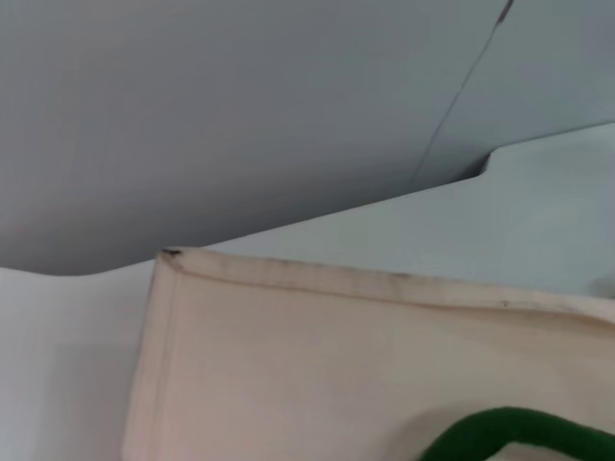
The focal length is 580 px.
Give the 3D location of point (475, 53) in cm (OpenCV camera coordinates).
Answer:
(10.7, -11.1, 36.3)

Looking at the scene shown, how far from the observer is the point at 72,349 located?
0.261m

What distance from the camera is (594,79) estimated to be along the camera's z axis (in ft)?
1.525

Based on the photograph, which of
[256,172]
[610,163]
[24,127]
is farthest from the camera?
[610,163]

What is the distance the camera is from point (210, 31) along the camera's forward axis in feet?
0.845

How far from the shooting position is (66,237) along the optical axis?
31.4 cm

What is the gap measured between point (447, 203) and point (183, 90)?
20.3cm

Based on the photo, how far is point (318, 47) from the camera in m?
0.296

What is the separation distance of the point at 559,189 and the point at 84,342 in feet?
1.172

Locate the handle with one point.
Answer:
[519,426]

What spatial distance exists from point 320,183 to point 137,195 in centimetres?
12.6

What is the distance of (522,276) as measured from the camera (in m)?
0.373

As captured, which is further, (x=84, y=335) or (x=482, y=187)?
(x=482, y=187)

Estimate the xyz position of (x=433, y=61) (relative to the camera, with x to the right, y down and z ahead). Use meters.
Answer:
(0.079, -0.102, 0.351)

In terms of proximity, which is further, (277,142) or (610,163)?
(610,163)

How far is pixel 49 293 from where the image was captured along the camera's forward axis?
27.6 cm

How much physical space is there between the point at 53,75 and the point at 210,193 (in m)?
0.124

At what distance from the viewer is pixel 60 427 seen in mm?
238
